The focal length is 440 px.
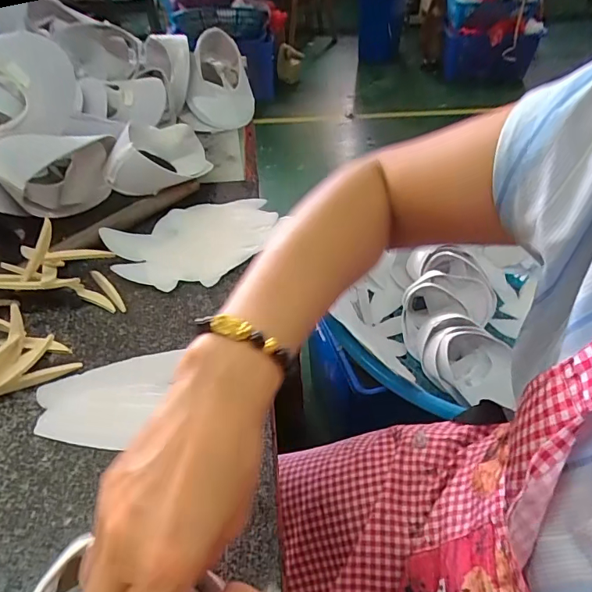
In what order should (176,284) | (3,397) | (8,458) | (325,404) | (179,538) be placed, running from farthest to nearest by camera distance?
(325,404) → (176,284) → (3,397) → (8,458) → (179,538)

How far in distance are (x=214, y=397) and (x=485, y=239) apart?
0.690ft

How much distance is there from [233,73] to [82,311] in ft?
1.781

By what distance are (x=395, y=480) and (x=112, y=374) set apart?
28.2cm

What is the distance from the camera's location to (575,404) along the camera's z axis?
0.708ft

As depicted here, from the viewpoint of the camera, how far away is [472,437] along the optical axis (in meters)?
0.442

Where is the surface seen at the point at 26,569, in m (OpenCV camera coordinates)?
(-0.170, 0.173, 0.279)

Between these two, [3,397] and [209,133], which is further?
[209,133]

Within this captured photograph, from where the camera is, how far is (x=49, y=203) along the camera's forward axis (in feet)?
1.692

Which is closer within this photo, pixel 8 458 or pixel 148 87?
pixel 8 458

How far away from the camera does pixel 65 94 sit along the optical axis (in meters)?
0.520

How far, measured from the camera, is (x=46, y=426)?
1.126 feet

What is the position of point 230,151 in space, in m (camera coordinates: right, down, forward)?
(-0.097, -0.213, 0.650)

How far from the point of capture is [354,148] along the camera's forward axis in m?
2.318

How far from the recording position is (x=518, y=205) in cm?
25.1

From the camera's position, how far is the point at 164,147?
1.908 feet

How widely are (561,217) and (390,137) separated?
2.307 m

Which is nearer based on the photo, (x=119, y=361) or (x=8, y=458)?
(x=8, y=458)

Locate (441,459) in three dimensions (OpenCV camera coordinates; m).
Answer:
(0.141, 0.158, 0.427)

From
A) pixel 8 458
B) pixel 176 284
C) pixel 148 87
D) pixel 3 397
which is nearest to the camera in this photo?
pixel 8 458

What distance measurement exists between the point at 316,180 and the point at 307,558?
1.894 metres

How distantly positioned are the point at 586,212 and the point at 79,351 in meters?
0.397

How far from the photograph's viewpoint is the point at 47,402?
361 millimetres
